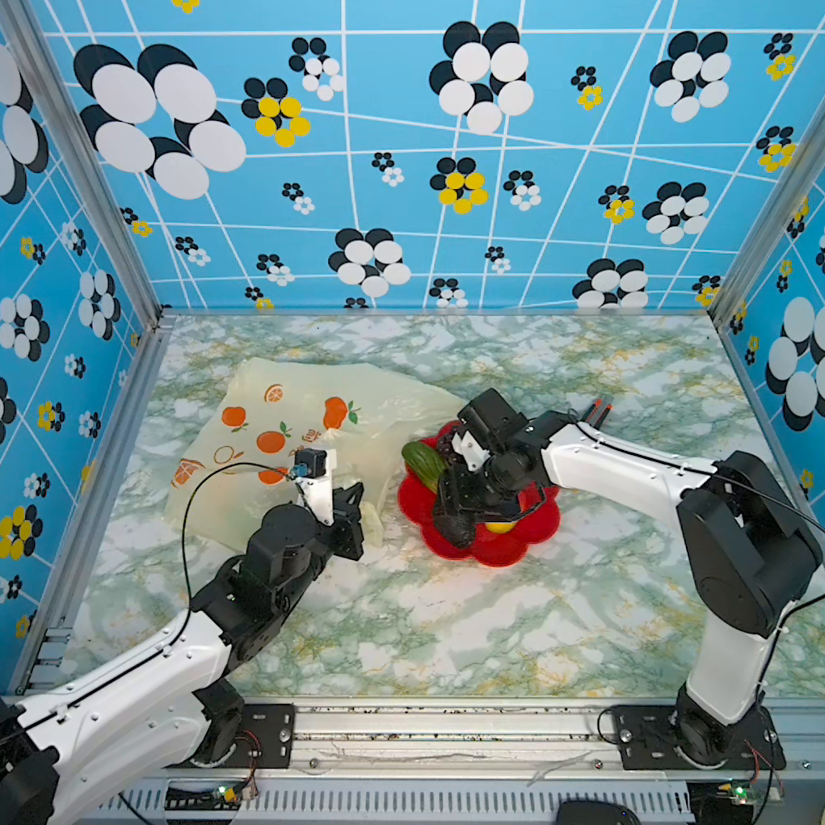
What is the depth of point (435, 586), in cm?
88.1
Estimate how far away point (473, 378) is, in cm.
112.6
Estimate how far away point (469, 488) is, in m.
0.820
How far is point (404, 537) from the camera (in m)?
0.927
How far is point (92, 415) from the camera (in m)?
1.063
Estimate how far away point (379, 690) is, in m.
0.792
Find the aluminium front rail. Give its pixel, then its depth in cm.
(298, 747), 75.2 cm
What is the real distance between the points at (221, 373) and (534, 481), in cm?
67.6
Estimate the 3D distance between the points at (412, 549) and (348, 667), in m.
0.187
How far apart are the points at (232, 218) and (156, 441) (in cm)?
42.8
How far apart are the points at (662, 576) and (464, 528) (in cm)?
30.7
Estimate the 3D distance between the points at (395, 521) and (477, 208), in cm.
57.7
